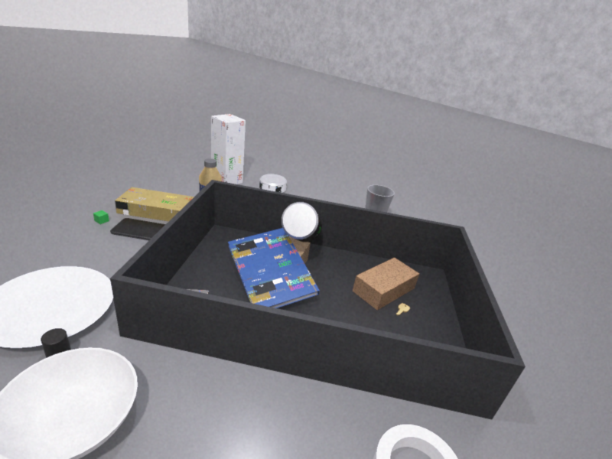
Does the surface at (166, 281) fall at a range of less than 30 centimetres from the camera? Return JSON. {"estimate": false}
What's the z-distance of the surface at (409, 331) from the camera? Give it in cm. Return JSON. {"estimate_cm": 70.0}
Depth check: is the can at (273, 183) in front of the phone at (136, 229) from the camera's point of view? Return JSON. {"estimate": false}
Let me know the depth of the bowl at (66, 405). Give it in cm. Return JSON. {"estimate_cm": 49.5}
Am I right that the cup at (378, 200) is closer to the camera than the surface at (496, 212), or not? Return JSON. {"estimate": true}
